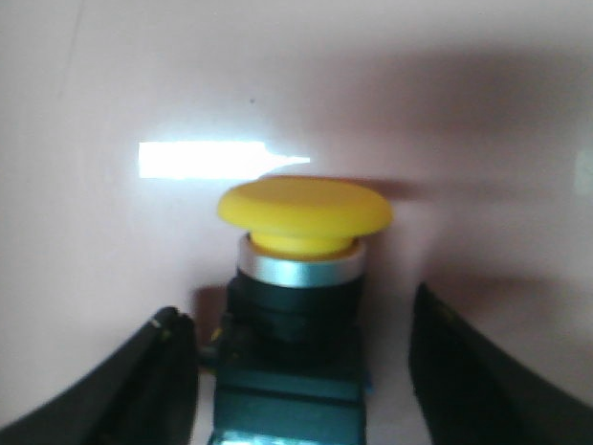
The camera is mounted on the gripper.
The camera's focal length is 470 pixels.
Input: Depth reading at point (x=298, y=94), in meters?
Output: 0.126
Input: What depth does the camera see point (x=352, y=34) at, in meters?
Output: 0.123
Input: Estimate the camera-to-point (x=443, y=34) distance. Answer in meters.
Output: 0.121
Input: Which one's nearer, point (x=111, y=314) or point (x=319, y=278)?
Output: point (x=319, y=278)
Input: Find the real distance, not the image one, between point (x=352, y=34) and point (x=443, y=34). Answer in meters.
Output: 0.023
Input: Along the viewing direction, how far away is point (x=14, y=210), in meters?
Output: 0.139
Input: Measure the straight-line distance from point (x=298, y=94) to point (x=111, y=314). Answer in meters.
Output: 0.085
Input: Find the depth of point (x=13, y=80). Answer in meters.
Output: 0.132
